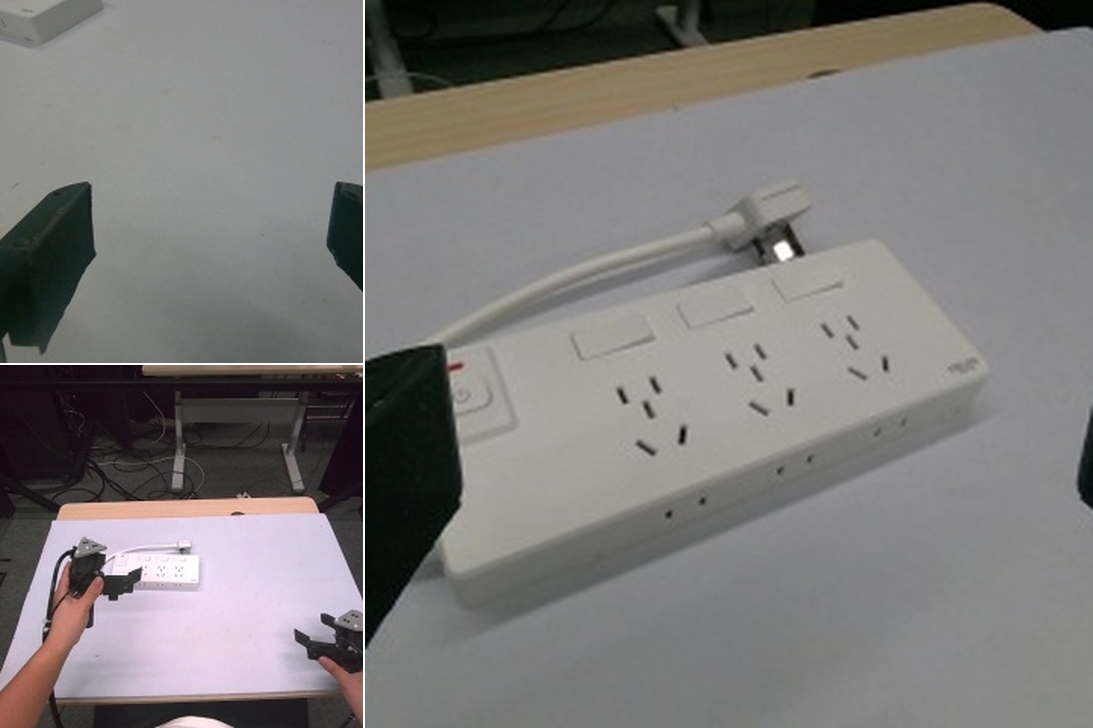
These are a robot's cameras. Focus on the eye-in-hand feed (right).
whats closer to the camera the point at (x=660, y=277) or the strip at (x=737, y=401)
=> Pretty sure it's the strip at (x=737, y=401).
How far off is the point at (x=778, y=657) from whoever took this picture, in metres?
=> Around 0.211 metres.
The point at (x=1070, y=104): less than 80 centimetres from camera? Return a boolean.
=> True
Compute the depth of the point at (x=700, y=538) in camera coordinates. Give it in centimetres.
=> Looks like 23.2 centimetres.
